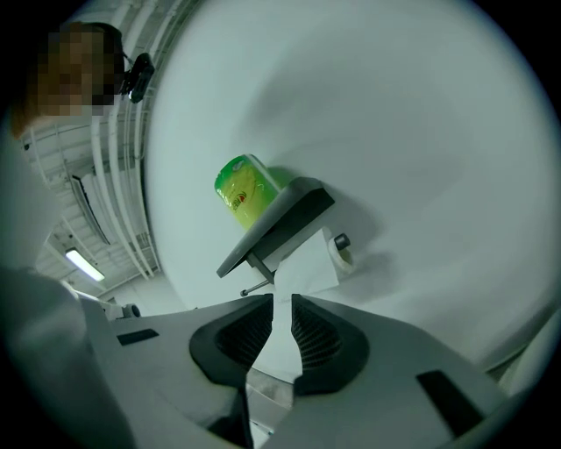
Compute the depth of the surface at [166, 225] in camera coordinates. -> 82.8 centimeters.
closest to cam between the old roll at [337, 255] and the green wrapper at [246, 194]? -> The old roll.
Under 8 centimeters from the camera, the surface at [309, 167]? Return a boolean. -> False
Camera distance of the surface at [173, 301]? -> 270.7 centimeters.
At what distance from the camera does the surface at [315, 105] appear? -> 16.3 centimeters.
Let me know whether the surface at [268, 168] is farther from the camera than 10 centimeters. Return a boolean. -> True
